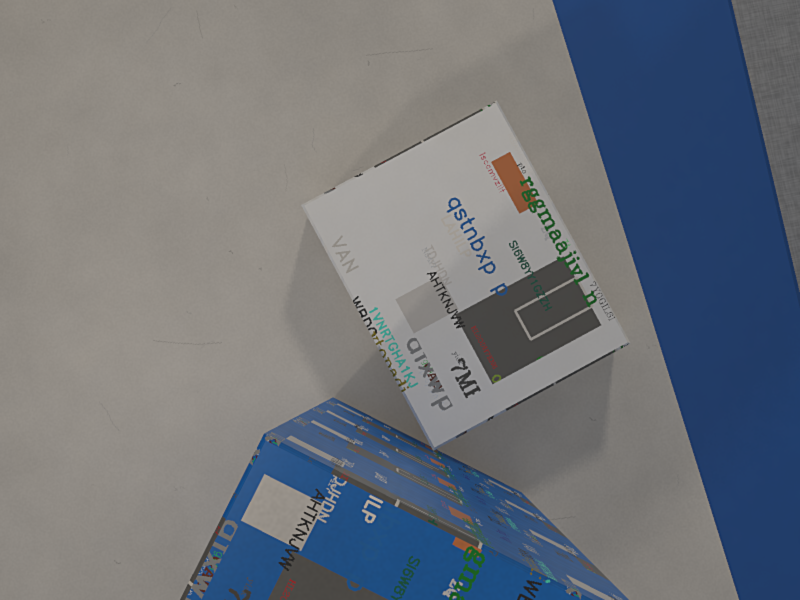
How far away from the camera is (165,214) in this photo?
37.3 cm

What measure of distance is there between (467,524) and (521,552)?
10mm

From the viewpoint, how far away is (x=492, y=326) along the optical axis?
34.5cm

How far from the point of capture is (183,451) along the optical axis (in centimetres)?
36.8

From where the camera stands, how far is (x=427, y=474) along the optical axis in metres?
0.251

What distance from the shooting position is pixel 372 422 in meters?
0.340

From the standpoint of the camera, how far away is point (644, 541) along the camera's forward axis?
1.205 ft

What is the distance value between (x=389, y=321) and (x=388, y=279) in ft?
0.043

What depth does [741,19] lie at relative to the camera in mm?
1013

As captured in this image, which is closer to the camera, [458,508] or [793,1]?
[458,508]

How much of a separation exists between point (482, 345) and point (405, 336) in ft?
0.080

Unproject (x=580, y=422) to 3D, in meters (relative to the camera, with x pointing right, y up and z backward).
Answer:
(0.061, -0.041, -0.370)

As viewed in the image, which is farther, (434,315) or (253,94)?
(253,94)

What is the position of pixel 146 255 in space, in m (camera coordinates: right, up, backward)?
(-0.086, 0.015, -0.372)

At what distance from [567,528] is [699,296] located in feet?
0.295

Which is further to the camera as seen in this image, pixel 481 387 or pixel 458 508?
pixel 481 387

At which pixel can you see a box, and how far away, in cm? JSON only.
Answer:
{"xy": [465, 275], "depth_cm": 34.6}

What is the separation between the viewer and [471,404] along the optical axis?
34.4 cm
